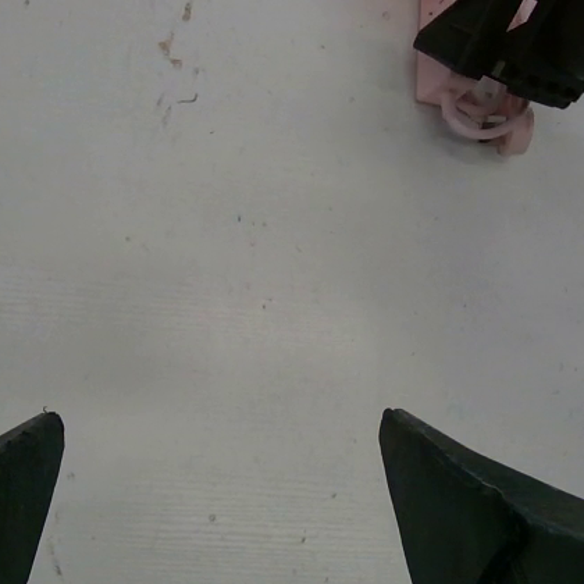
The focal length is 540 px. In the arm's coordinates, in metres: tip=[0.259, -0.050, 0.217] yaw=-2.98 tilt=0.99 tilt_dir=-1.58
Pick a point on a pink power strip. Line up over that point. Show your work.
Pink power strip: at (480, 110)
Spot straight below the gripper: (154, 403)
Gap right in the image ~ 0.239 m
Gap up in the image ~ 0.220 m
Image right, in the arm's axes = (cos(yaw), sin(yaw)) = (cos(-2.98), sin(-2.98)) = (-0.987, -0.161)
Image up, in the arm's axes = (-sin(yaw), cos(yaw)) = (0.161, -0.987)
Move = gap right * image right + gap up * image up = 0.239 * (-0.987, -0.161) + 0.220 * (0.161, -0.987) = (-0.200, -0.256) m
Target = tip + move = (0.259, -0.050) + (-0.200, -0.256) = (0.059, -0.306) m
Distance to move = sqrt((-0.200)**2 + (-0.256)**2) = 0.325 m
Already lined up (within 0.02 m)? 0.325 >= 0.02, so no
